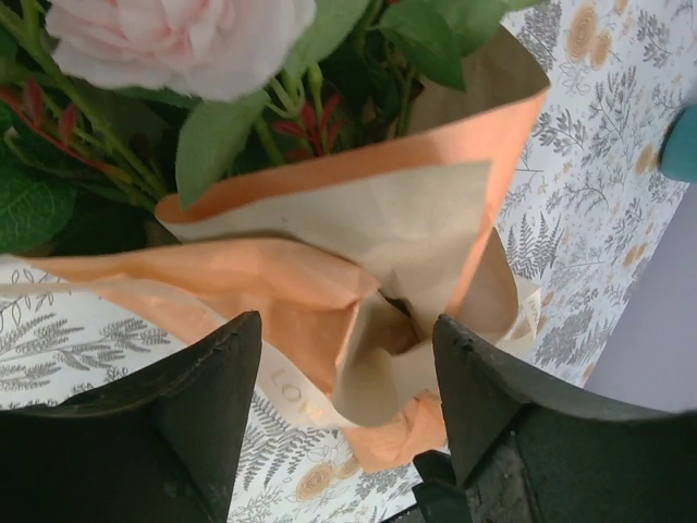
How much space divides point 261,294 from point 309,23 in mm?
113

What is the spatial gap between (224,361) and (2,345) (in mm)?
134

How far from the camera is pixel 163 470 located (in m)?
0.071

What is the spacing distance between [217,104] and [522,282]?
0.385 metres

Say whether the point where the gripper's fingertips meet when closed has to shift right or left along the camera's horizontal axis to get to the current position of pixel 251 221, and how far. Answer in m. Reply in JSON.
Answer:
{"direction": "left", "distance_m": 0.032}

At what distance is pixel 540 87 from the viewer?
16.0cm

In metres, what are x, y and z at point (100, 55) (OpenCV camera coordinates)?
(-0.056, -0.047, 0.094)

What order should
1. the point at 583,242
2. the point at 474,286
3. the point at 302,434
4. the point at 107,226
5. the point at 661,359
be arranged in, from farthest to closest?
the point at 661,359, the point at 583,242, the point at 302,434, the point at 474,286, the point at 107,226

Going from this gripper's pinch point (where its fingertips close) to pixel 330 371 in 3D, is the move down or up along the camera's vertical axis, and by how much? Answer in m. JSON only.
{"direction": "down", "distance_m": 0.028}

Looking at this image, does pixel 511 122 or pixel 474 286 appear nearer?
pixel 511 122

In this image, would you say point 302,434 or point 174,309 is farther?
point 302,434

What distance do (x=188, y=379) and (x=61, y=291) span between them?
13.2 centimetres

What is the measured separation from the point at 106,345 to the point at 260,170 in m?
0.121

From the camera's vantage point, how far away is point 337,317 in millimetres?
182

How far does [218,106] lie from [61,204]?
0.217 feet

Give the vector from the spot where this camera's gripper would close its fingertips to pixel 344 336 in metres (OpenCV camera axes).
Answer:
(0.000, 0.010, 0.028)

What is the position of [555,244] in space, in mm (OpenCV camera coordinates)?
(225, -23, 462)

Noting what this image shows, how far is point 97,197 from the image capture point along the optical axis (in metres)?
0.158

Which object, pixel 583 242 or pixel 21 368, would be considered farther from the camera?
pixel 583 242

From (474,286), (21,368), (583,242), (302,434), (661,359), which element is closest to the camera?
(21,368)

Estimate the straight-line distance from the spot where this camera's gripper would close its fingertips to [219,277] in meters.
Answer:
0.053

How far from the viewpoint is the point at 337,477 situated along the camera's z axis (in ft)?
1.252

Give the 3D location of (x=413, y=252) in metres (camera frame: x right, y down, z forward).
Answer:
(0.026, -0.005, 0.176)

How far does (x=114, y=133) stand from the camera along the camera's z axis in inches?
5.68

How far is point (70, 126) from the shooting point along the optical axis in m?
0.131

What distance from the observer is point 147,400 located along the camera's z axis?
0.233ft

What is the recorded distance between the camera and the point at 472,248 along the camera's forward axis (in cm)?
17.6
